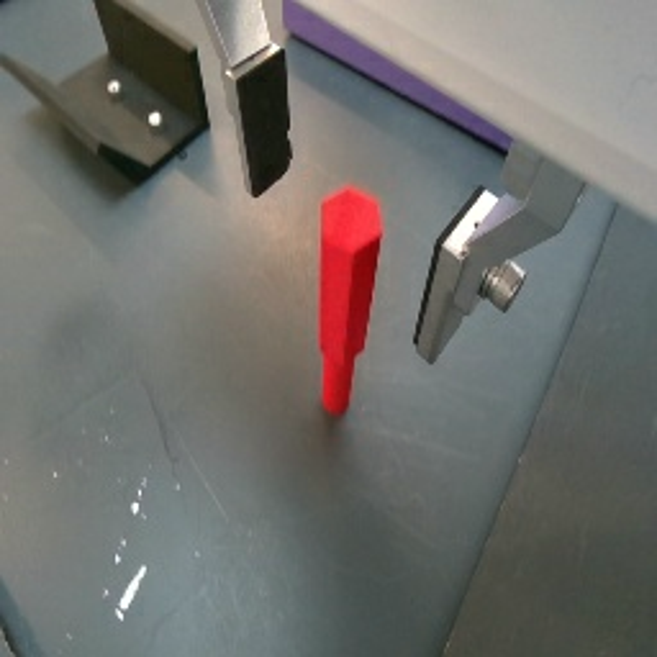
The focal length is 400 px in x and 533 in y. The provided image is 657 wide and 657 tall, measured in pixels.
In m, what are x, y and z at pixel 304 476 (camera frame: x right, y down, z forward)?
(-0.008, 0.055, 0.198)

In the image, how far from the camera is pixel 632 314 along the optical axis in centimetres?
20.5

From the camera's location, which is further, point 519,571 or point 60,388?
point 60,388

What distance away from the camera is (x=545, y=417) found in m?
0.200

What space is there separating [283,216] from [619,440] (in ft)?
0.677

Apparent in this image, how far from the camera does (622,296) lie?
0.217 metres

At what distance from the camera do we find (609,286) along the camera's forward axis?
0.749 ft

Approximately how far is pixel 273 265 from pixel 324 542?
12.9 cm

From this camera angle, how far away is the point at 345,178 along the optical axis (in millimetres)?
290

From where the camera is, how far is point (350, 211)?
13.4 cm

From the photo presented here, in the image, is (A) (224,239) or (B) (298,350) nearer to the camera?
(B) (298,350)

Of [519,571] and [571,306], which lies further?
[571,306]

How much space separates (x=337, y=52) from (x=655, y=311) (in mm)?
276

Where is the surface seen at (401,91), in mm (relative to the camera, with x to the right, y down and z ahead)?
(66, -146, 328)

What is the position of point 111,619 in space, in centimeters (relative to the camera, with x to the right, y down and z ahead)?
(-9.0, 9.4, 17.0)

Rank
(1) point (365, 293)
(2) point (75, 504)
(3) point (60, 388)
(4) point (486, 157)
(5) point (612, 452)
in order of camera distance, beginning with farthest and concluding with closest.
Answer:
(4) point (486, 157)
(3) point (60, 388)
(2) point (75, 504)
(5) point (612, 452)
(1) point (365, 293)

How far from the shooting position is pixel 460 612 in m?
0.167

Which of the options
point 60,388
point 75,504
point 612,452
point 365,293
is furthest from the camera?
point 60,388

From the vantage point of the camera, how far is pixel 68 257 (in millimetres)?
254

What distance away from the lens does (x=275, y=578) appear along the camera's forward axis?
0.178 metres

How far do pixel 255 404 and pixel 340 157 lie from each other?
6.31 inches

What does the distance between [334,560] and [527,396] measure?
124mm

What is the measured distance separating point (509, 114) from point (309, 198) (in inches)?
8.56
